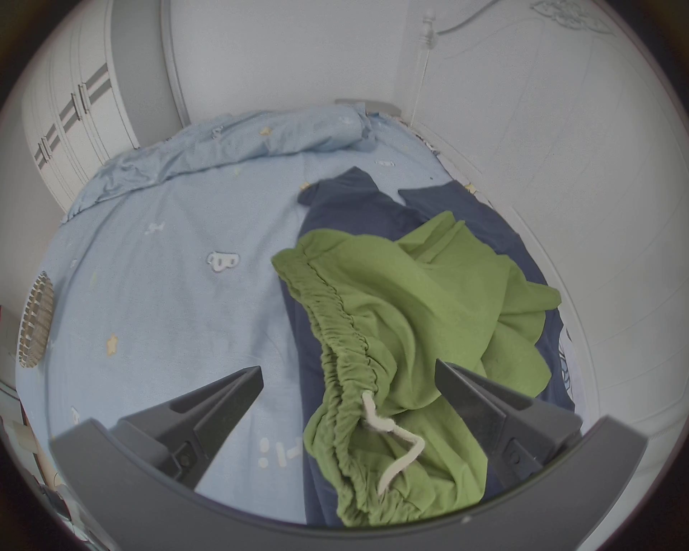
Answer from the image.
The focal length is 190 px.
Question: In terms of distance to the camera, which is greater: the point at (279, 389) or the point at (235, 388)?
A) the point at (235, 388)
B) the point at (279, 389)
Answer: B

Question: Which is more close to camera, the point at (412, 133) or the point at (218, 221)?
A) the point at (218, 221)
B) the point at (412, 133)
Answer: A

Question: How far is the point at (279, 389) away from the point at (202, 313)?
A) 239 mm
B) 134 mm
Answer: B

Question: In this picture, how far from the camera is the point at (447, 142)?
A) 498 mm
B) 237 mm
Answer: A

